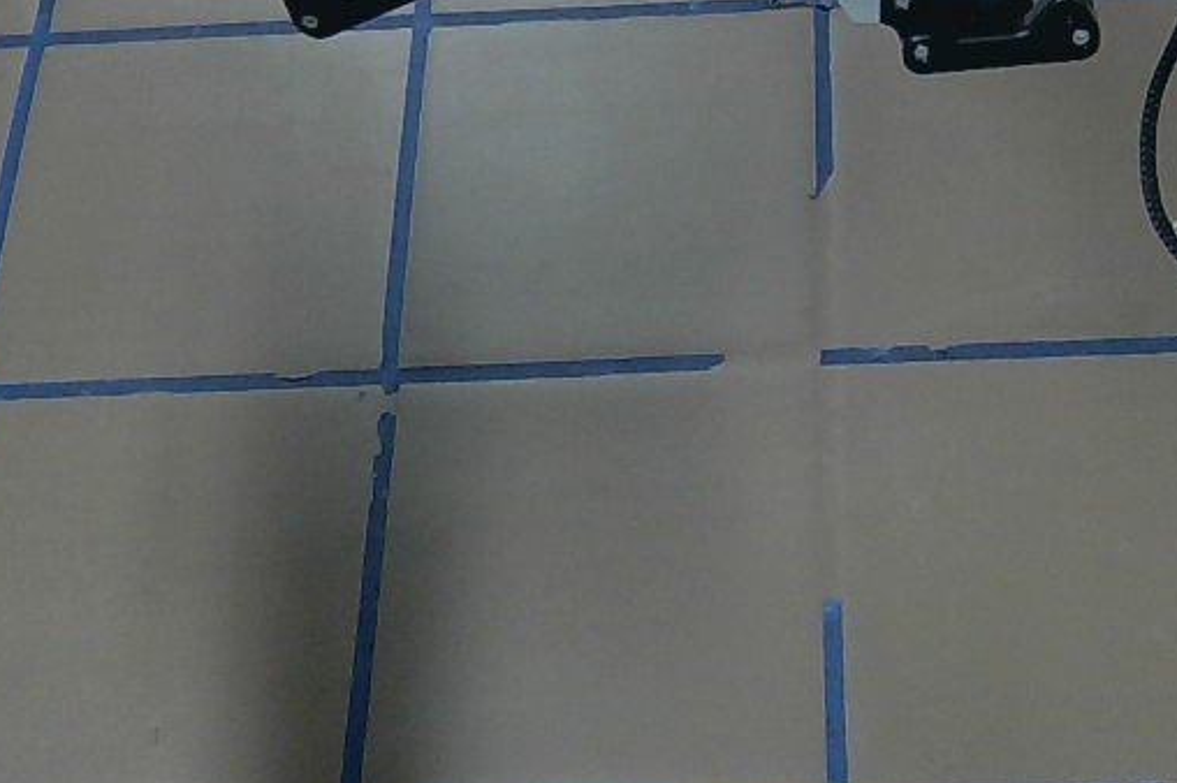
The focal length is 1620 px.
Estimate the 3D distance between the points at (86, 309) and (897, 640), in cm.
49.7
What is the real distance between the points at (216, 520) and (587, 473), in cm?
20.0
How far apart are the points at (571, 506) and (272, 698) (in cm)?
17.9
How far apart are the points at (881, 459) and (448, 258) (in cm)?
27.4
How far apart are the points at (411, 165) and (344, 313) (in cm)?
10.1
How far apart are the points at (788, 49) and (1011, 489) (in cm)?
30.7
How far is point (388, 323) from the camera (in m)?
0.907
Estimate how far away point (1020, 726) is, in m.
0.796
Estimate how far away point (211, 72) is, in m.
0.988
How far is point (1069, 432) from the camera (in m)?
0.861
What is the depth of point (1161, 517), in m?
0.834
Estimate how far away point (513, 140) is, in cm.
95.1
